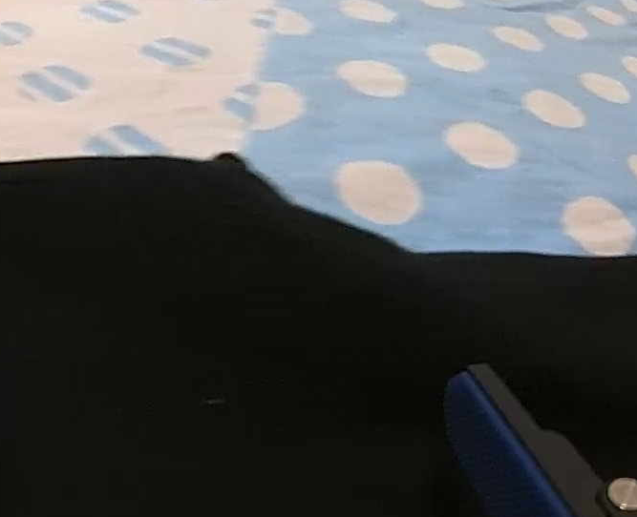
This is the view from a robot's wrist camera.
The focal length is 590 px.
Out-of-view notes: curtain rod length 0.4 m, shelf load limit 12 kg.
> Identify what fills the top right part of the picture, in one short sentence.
It is light blue fabric with pale round dots.
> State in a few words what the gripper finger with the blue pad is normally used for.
Gripping and holding objects
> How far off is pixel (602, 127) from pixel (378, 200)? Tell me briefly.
Roughly 13.7 cm in a straight line.
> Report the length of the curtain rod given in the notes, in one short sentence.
The curtain rod is 0.4 m long.
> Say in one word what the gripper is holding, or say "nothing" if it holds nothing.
Nothing
